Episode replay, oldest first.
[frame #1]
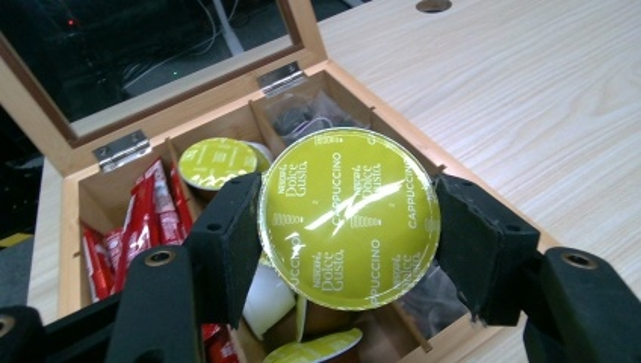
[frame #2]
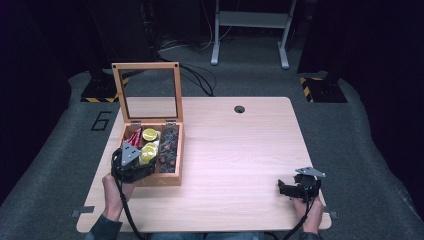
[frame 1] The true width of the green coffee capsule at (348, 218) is 2 inches.
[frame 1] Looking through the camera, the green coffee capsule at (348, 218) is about 3 inches away.
